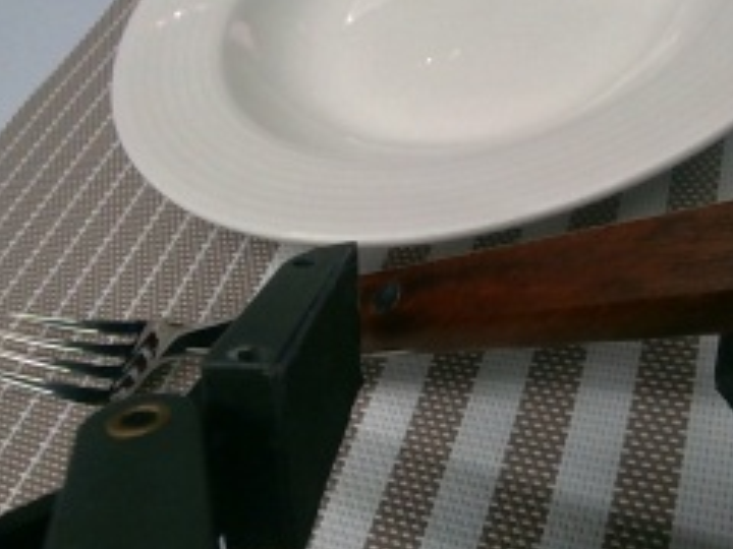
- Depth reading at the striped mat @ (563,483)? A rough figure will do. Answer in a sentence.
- The striped mat @ (563,483) appears at a camera distance of 5 inches.
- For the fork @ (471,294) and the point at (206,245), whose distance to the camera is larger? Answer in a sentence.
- When the fork @ (471,294) and the point at (206,245) are compared by camera distance, the farther is the point at (206,245).
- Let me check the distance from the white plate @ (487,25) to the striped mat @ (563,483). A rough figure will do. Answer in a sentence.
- The white plate @ (487,25) and the striped mat @ (563,483) are 6 inches apart.
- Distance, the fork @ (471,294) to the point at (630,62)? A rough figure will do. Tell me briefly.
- Straight-line distance, the fork @ (471,294) to the point at (630,62): 5 inches.
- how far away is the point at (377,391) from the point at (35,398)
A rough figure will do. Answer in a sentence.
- From the point at (35,398) to the point at (377,391) it is 4 inches.
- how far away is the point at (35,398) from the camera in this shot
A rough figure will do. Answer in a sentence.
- The point at (35,398) has a depth from the camera of 8 inches.
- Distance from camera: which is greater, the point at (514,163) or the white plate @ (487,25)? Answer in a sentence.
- From the camera's viewpoint, the farther of the point at (514,163) and the white plate @ (487,25) is the white plate @ (487,25).
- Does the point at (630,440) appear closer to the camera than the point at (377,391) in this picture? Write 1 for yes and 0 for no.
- 1
